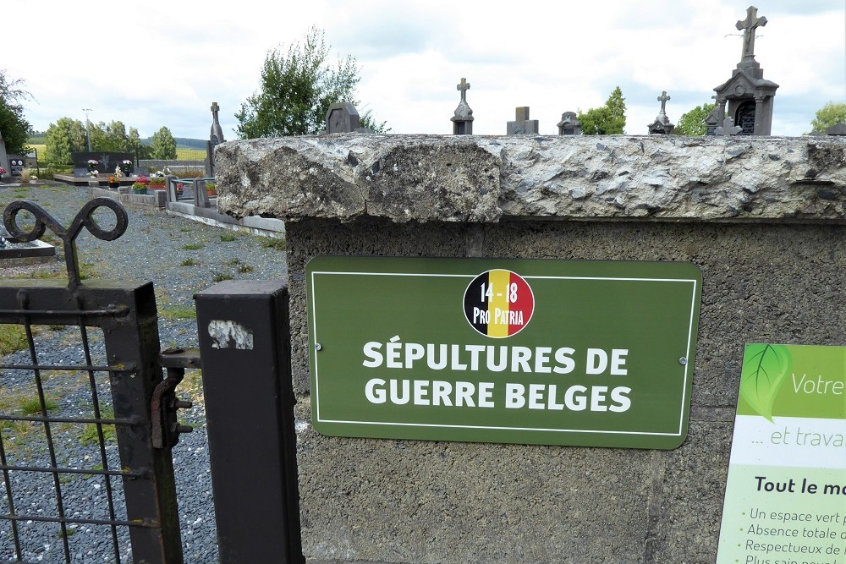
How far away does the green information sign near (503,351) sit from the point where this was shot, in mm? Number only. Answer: 820
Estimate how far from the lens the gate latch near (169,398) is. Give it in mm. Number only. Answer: 962
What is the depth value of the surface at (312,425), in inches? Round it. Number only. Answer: 34
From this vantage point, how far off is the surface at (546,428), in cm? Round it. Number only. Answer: 84
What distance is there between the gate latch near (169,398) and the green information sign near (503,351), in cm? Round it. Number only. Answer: 49
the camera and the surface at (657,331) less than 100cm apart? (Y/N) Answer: Y
